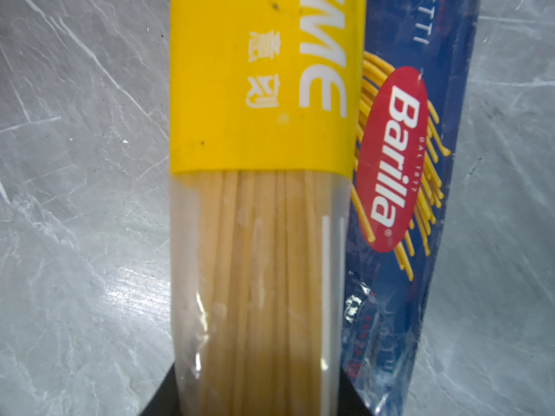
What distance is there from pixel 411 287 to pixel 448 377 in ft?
0.307

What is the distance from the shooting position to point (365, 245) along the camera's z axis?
112mm

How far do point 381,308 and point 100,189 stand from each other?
17.7 centimetres

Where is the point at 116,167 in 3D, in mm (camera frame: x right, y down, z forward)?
(-107, -25, 147)

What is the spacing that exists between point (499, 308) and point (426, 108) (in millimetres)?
137

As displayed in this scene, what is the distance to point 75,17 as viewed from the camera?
5.58 inches

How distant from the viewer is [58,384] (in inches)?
5.87

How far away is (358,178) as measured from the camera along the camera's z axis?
113mm

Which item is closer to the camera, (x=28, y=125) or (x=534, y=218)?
(x=28, y=125)

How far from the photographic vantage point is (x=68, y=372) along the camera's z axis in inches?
5.88

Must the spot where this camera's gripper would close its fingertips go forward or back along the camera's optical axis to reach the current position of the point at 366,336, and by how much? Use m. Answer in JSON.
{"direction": "forward", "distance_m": 0.019}

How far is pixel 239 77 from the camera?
6.5 centimetres

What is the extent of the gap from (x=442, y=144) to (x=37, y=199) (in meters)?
0.246

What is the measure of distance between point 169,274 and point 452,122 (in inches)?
7.19

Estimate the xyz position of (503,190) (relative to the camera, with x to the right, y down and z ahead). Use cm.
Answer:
(14.6, -1.1, 16.3)

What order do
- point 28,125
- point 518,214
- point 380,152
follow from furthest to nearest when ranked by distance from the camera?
1. point 518,214
2. point 28,125
3. point 380,152

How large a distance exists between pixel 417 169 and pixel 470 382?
14.5 cm

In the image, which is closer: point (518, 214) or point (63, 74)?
point (63, 74)

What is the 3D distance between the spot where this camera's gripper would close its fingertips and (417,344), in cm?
8.5

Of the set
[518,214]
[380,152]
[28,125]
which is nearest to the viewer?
[380,152]

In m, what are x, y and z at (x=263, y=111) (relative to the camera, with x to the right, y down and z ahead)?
(-0.004, -0.025, 0.063)

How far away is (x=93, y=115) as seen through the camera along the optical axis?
0.474 feet

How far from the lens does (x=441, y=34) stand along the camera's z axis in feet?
0.394

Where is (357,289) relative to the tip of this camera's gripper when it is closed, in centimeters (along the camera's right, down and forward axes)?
(4.4, -1.3, 1.6)

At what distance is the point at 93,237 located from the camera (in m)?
0.147

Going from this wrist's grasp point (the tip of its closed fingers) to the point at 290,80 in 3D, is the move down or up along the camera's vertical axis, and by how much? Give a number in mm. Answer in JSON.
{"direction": "up", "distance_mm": 81}
